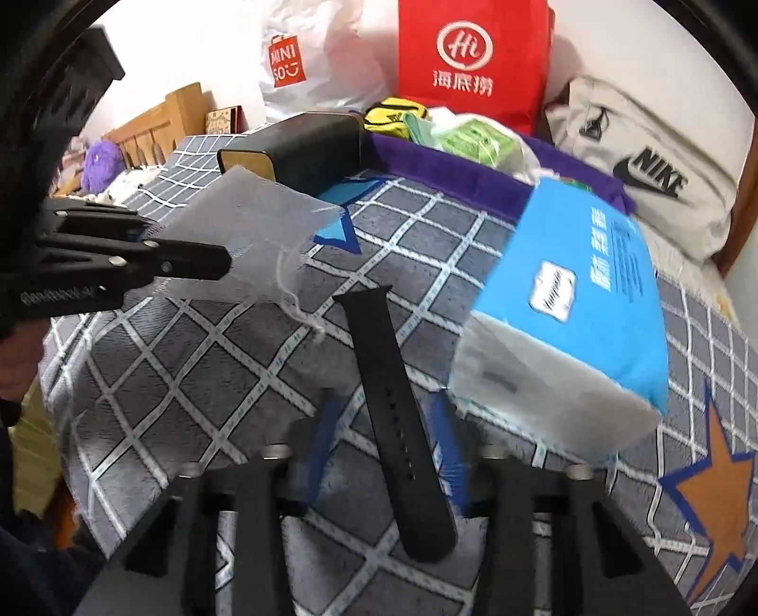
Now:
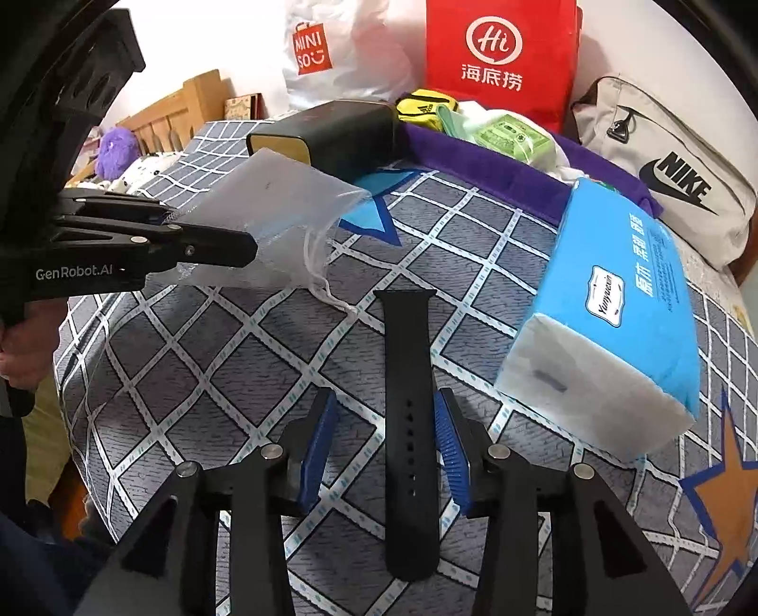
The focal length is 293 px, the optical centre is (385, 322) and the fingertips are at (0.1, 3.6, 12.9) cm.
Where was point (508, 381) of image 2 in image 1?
[459, 383]
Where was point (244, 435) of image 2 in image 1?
[208, 438]
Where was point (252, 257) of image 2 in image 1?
[226, 270]
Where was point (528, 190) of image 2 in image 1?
[492, 193]
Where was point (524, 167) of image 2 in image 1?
[487, 171]
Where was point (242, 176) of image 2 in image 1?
[214, 193]
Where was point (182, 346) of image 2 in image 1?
[156, 355]
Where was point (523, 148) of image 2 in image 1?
[488, 151]
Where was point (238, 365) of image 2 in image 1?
[204, 371]
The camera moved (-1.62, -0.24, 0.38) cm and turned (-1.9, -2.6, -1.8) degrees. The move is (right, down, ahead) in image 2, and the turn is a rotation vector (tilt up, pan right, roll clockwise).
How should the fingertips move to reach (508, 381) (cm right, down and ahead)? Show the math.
Same point in image 1: (459, 383)
Lens distortion: too large to triangulate
Depth by eye ≈ 11.6 cm
Right of the camera ≈ 5.3 cm
Down from the camera ≈ 2.5 cm
From the fingertips = (right, down, depth) - fingertips = (5.3, 2.5, 11.6) - (0.1, 3.6, 12.9) = (5.2, -1.1, -1.3) cm
Between the fingers? no
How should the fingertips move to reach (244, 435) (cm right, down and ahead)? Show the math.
Same point in image 1: (208, 438)
Lens distortion: too large to triangulate
Depth by eye ≈ 11.2 cm
Right of the camera ≈ -6.2 cm
Down from the camera ≈ 5.0 cm
From the fingertips = (right, down, depth) - fingertips = (-6.2, 5.0, 11.2) - (0.1, 3.6, 12.9) = (-6.3, 1.4, -1.7) cm
Between the fingers? no
